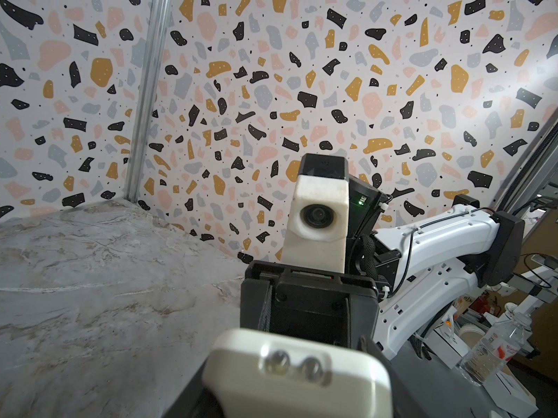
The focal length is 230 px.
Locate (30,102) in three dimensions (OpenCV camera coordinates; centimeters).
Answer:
(-49.7, -20.1, 51.4)

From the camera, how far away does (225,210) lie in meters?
0.785

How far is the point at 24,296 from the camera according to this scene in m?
0.408

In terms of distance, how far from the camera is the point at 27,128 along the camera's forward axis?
0.525 m

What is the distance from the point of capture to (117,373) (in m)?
0.355

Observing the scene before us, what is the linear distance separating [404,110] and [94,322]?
0.808 metres

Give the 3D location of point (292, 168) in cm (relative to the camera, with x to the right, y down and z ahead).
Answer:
(4.4, -11.2, 71.5)

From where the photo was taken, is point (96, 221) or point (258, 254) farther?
point (258, 254)

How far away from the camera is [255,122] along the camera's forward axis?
71.3cm

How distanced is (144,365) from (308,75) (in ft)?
2.321

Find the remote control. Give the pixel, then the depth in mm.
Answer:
(299, 376), 57 mm

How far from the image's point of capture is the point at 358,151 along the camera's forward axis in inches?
26.23

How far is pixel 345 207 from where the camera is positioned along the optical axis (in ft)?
0.454

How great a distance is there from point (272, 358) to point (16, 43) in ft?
2.288

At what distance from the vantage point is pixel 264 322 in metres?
0.153

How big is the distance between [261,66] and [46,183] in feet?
1.970

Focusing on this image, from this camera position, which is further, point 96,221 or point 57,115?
point 96,221
